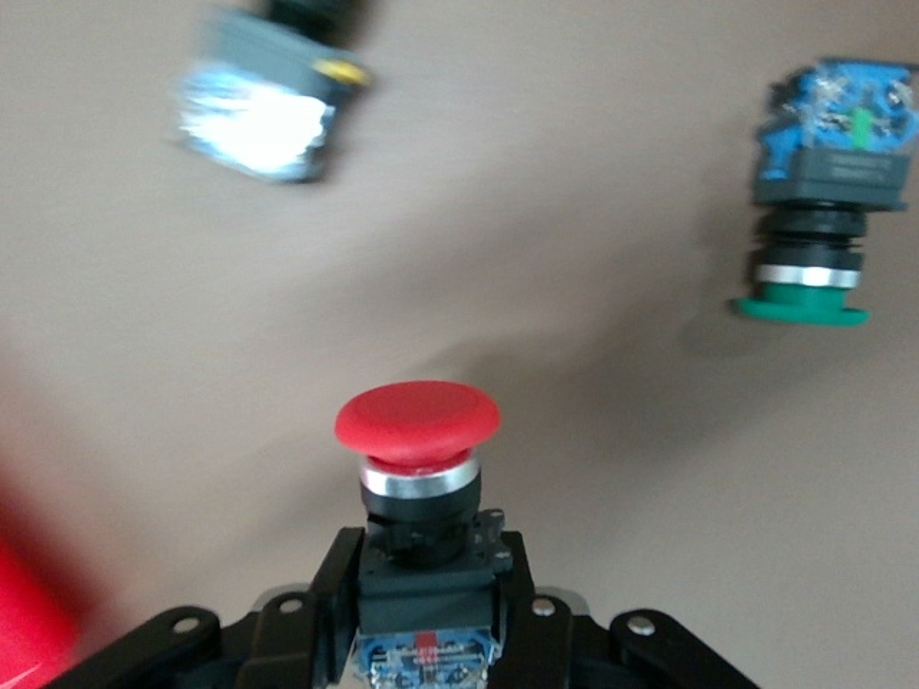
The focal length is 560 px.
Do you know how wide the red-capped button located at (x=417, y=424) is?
0.040 m or so.

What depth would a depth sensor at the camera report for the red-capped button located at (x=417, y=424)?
0.130 m, roughly.

